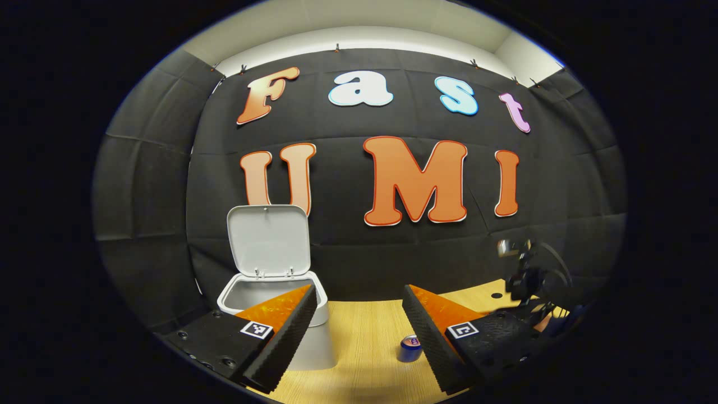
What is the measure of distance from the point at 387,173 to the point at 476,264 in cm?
57.5

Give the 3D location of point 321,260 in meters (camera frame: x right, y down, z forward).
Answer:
(-0.141, 0.235, 0.644)

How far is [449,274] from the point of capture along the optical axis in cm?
62.2

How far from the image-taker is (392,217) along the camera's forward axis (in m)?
0.602

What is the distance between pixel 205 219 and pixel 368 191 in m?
0.738

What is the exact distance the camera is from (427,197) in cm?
58.1

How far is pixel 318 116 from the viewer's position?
1.953 ft

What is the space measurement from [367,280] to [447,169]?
21.82 inches

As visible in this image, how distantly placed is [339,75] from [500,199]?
2.945 feet

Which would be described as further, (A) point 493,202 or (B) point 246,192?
(B) point 246,192

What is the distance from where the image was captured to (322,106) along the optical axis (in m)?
0.592

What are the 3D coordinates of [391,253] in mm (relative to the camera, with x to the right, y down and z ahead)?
(118, 197, 625)

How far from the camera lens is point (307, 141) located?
603 millimetres

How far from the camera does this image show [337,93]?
1.907 feet

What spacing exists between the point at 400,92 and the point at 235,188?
813 millimetres

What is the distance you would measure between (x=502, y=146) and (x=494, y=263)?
0.585 metres

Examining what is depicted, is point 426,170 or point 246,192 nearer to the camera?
point 426,170

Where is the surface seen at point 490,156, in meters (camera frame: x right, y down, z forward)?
(0.525, -0.221, 0.550)

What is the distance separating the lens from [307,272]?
0.479 meters

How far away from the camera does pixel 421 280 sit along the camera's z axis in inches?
24.90
